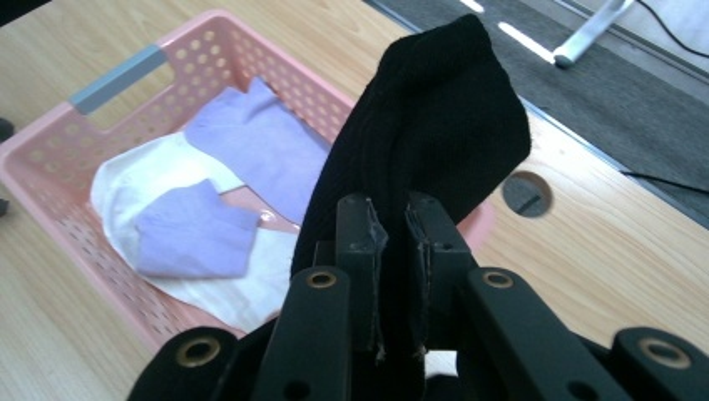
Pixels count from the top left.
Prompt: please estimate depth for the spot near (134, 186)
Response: Around 31.2 cm.

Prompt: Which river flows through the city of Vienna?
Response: The Danube

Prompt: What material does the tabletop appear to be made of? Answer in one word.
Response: Wood

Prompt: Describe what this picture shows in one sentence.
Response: A black gripper holds up a black sock above a table, beside a pink basket with purple and white fabric items inside.

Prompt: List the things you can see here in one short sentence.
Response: There is a gripper, a black sock, a pink basket, purple and white fabric items, a table and a grey floor with a cable.

